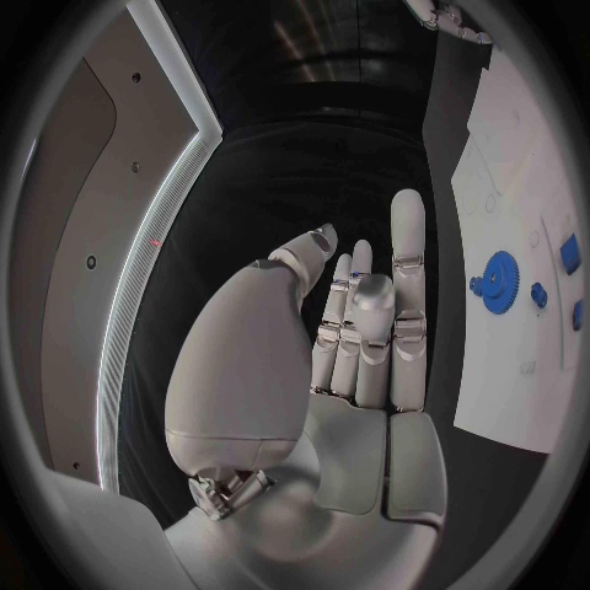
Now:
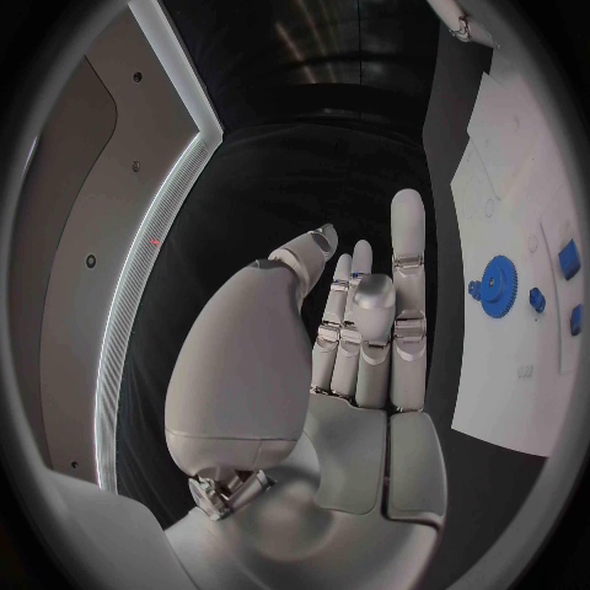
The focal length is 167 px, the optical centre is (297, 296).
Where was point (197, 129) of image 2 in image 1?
[196, 129]
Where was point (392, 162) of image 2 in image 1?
[392, 160]
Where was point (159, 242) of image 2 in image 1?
[159, 243]
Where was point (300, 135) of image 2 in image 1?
[300, 134]
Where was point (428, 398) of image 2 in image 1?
[429, 397]
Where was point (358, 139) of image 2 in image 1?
[358, 137]
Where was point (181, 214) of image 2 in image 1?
[181, 214]
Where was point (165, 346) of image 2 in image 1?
[166, 346]
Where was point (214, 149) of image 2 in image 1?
[214, 148]
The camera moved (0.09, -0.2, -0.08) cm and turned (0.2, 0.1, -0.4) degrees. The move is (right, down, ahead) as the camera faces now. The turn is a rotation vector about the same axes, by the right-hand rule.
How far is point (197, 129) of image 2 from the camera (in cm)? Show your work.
Match in image 1: (196, 129)
Lens distortion: too large to triangulate
Estimated depth ~ 103.1 cm
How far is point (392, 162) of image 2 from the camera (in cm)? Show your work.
Match in image 1: (392, 160)
Lens distortion: too large to triangulate
Estimated depth ~ 55.4 cm
